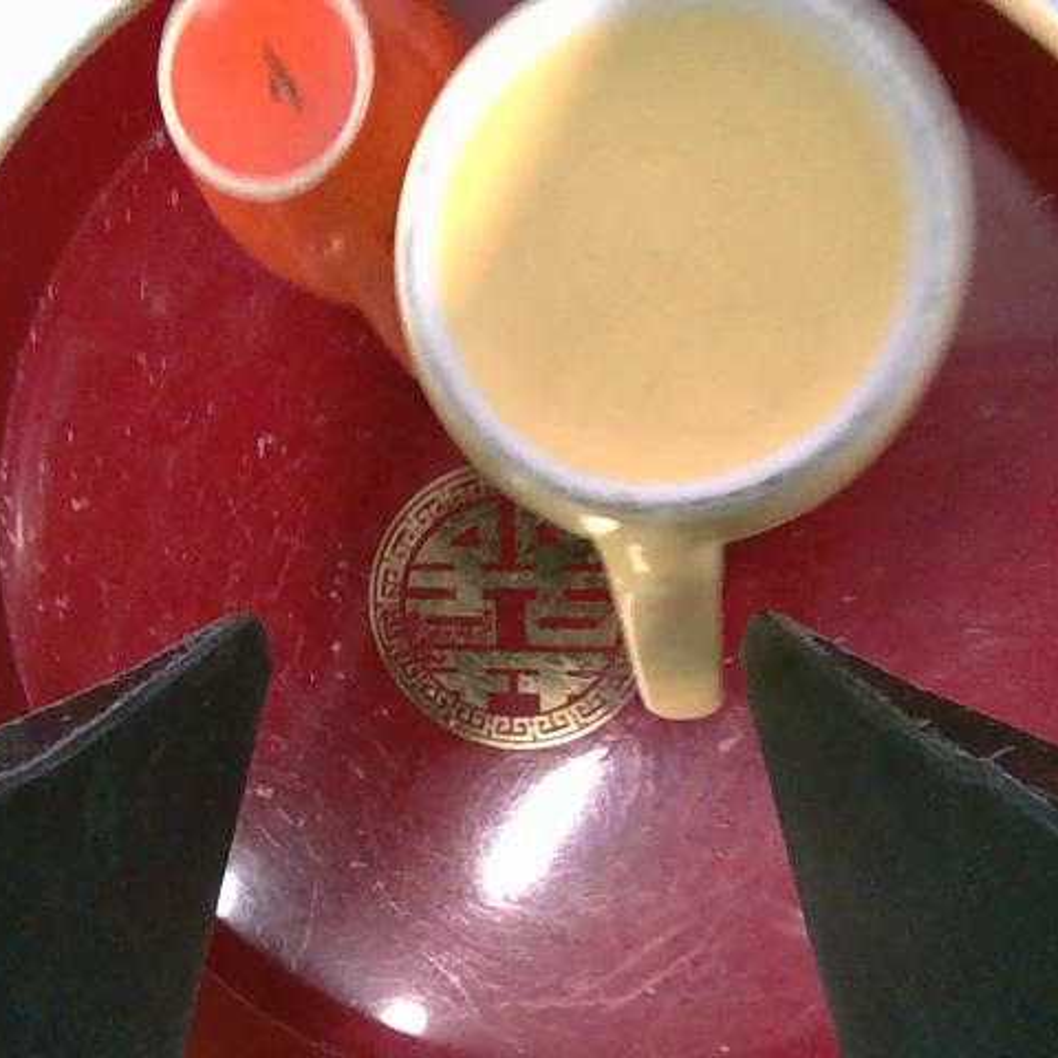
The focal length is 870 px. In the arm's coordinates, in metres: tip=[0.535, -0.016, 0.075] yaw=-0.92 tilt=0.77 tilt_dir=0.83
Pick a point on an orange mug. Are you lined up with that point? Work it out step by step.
Orange mug: at (296, 100)
Going straight down, the gripper lands at: (544, 575)
Offset right in the image ≈ -0.034 m
Offset up in the image ≈ 0.089 m
Image right, in the arm's axes = (cos(yaw), sin(yaw)) = (cos(-0.92), sin(-0.92)) = (0.606, -0.796)
Image up, in the arm's axes = (-sin(yaw), cos(yaw)) = (0.796, 0.606)
Move = offset right × image right + offset up × image up = -0.034 × (0.606, -0.796) + 0.089 × (0.796, 0.606) = (0.050, 0.081) m
Target = tip + move = (0.535, -0.016) + (0.050, 0.081) = (0.585, 0.065) m
Length of the move = √(0.050² + 0.081²) = 0.095 m
Lined up (within 0.02 m)? 0.095 ≥ 0.02, so no
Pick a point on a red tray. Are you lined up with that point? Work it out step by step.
Red tray: at (492, 860)
Going straight down, the gripper lands at: (544, 575)
Offset right in the image ≈ -0.014 m
Offset up in the image ≈ -0.074 m
Image right, in the arm's axes = (cos(yaw), sin(yaw)) = (cos(-0.92), sin(-0.92)) = (0.606, -0.796)
Image up, in the arm's axes = (-sin(yaw), cos(yaw)) = (0.796, 0.606)
Move = offset right × image right + offset up × image up = -0.014 × (0.606, -0.796) + (-0.074) × (0.796, 0.606) = (-0.067, -0.034) m
Target = tip + move = (0.535, -0.016) + (-0.067, -0.034) = (0.468, -0.050) m
Length of the move = √((-0.067)² + (-0.034)²) = 0.075 m
Lined up (within 0.02 m)? 0.075 ≥ 0.02, so no
